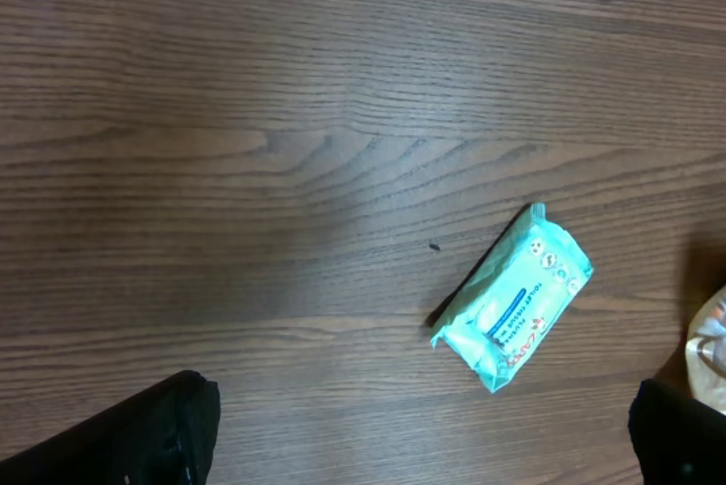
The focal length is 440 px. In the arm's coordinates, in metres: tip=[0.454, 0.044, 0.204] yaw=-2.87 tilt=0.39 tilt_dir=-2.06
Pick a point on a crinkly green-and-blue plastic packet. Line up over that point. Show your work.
Crinkly green-and-blue plastic packet: pixel (494, 323)
Going straight down, the gripper lands at: (333, 237)
Gap right in the image: about 0.108 m
Gap up in the image: about -0.060 m
Image right, in the arm's axes = (cos(yaw), sin(yaw)) = (cos(-2.87), sin(-2.87)) = (-0.963, -0.268)
Image up, in the arm's axes = (-sin(yaw), cos(yaw)) = (0.268, -0.963)
Move = gap right * image right + gap up * image up = 0.108 * (-0.963, -0.268) + (-0.060) * (0.268, -0.963) = (-0.120, 0.029) m
New position = tip + move = (0.454, 0.044) + (-0.120, 0.029) = (0.334, 0.073) m
Length of the move = sqrt((-0.120)^2 + 0.029^2) = 0.123 m
Lined up before the move (within 0.02 m)? 0.123 >= 0.02, so no
